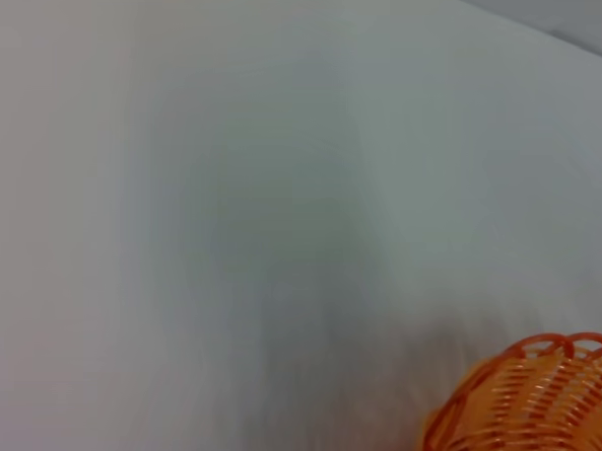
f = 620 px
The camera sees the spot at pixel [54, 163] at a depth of 0.196 m.
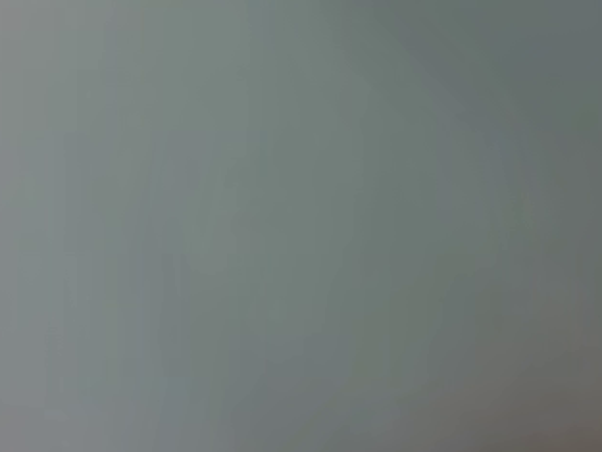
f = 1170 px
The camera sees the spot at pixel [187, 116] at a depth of 0.256 m.
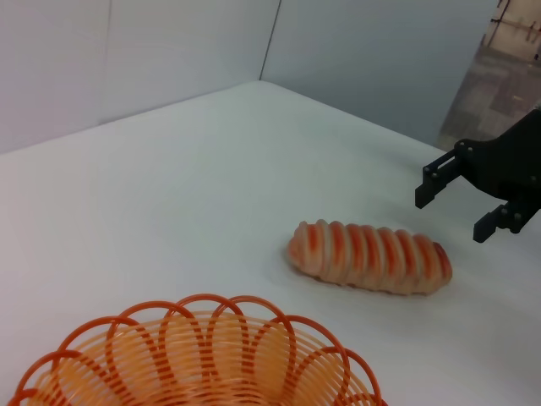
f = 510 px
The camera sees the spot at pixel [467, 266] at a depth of 0.503 m.
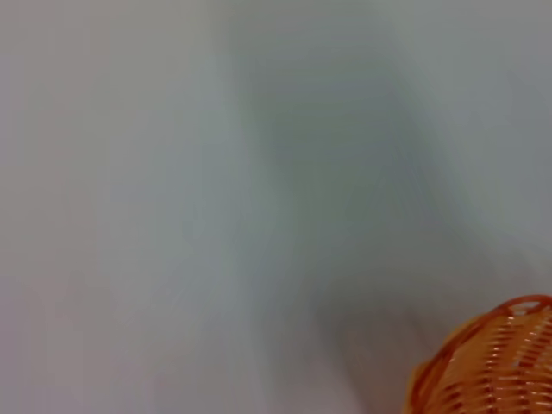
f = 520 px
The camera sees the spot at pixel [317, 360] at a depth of 0.246 m.
